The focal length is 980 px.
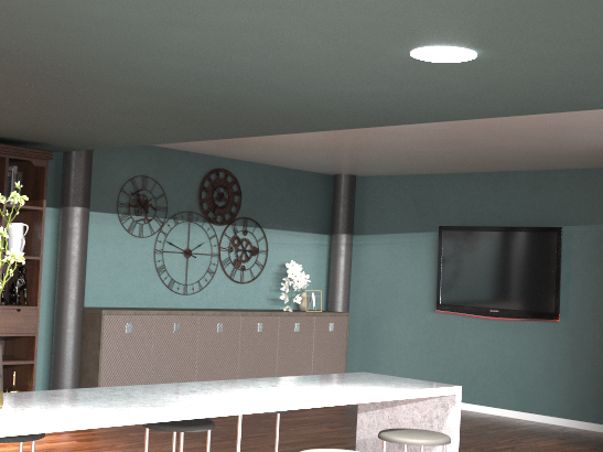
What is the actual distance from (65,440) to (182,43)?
144 inches

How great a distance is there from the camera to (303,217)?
32.4 feet

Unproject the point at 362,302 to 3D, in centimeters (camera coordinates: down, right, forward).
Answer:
(79, 62, 1000)

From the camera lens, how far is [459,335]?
9151 millimetres

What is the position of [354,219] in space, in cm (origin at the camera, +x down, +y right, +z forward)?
(-6, 55, 1016)

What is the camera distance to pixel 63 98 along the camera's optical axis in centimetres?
512

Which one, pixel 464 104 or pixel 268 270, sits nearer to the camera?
pixel 464 104

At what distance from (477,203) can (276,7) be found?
627cm

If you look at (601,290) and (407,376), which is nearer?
(601,290)

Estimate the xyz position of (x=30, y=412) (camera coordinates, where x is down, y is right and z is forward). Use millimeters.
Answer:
(605, -877, 3153)

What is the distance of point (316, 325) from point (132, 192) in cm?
229

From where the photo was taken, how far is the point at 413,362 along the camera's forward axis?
374 inches

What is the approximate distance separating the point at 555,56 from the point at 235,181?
5.81 meters

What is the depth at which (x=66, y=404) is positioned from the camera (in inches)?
133

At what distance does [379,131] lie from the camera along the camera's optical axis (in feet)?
22.8

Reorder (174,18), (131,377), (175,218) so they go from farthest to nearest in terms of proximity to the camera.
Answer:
(175,218) > (131,377) > (174,18)

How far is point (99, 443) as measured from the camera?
6.41m

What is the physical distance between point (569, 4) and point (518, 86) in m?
1.24

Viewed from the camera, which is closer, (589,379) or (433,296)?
(589,379)

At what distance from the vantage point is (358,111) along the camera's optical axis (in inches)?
197

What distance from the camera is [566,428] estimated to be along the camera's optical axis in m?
8.22

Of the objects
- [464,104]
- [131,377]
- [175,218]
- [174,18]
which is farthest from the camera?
[175,218]

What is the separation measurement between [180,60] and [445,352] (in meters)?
5.88
